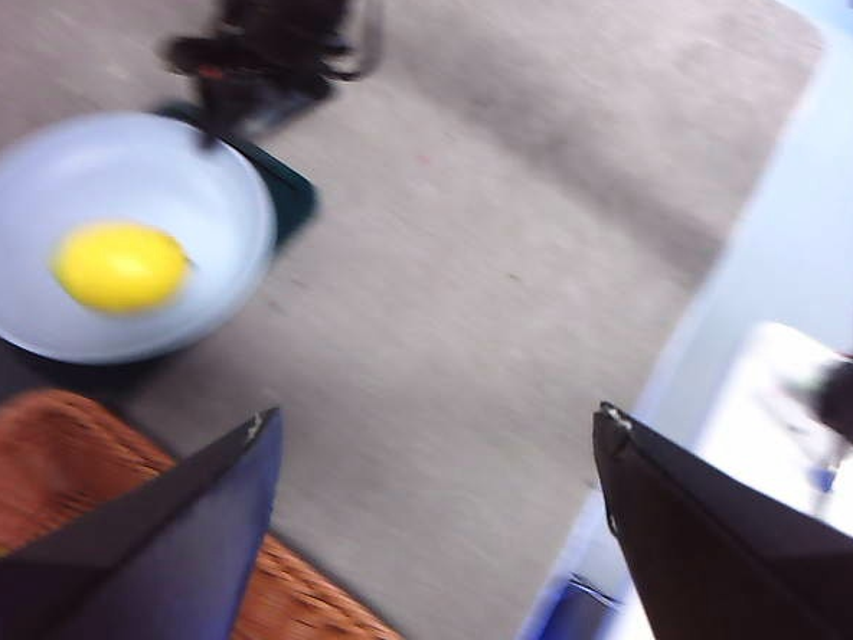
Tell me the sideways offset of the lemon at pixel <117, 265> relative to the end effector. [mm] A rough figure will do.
206 mm to the left
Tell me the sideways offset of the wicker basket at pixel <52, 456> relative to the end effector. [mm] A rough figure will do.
221 mm to the left
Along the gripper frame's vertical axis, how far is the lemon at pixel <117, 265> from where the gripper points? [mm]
58 mm down
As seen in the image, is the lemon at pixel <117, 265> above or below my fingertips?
above
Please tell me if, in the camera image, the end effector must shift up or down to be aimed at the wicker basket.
down
